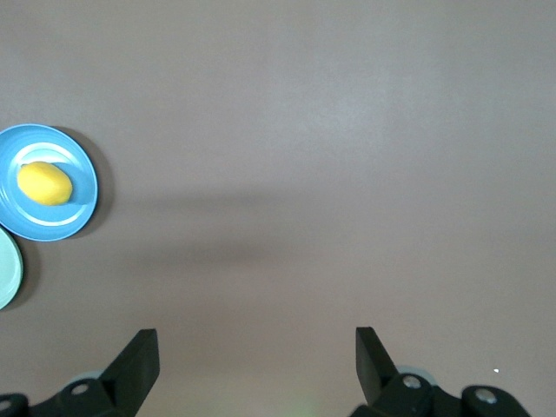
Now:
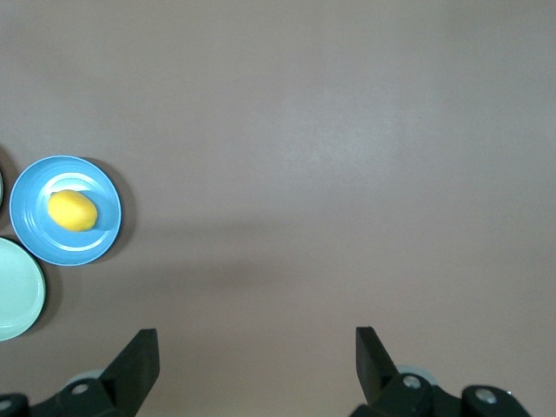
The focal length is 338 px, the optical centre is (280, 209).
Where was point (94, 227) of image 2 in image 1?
[69, 200]
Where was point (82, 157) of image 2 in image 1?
[53, 126]
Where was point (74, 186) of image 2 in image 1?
[46, 157]
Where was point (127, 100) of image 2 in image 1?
[99, 63]
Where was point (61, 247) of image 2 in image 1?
[36, 221]
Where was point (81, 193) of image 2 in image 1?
[54, 165]
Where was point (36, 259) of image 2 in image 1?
[10, 234]
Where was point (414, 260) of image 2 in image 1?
[406, 237]
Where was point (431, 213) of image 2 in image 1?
[425, 188]
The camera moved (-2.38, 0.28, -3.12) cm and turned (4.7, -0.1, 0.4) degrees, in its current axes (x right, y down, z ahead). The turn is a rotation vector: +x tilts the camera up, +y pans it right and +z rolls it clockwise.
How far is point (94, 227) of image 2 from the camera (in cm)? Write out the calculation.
Match in image 1: (69, 200)
Lens distortion: small
With the camera's turn undone = (69, 200) rotated by (-4.7, 0.1, -0.4) degrees = (70, 229)
Parallax in x = 70 − 94 = -24 px
Pixels from centre = 70 − 280 = -210 px
Depth = (focal length × move right − pixels from centre × move ahead) ÷ parallax = (338 × (-2.38) − (-210) × (-3.12)) ÷ (-24) = (-804.44 − 655.2) ÷ (-24) = -1459.64 ÷ (-24) = 60.8 cm
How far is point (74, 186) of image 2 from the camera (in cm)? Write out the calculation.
Match in image 1: (46, 157)
Lens distortion: small
With the camera's turn undone = (46, 157) rotated by (-4.7, 0.1, -0.4) degrees = (49, 187)
Parallax in x = 49 − 74 = -25 px
Pixels from centre = 49 − 280 = -231 px
Depth = (focal length × move right − pixels from centre × move ahead) ÷ parallax = (338 × (-2.38) − (-231) × (-3.12)) ÷ (-25) = (-804.44 − 720.72) ÷ (-25) = -1525.16 ÷ (-25) = 61.0 cm
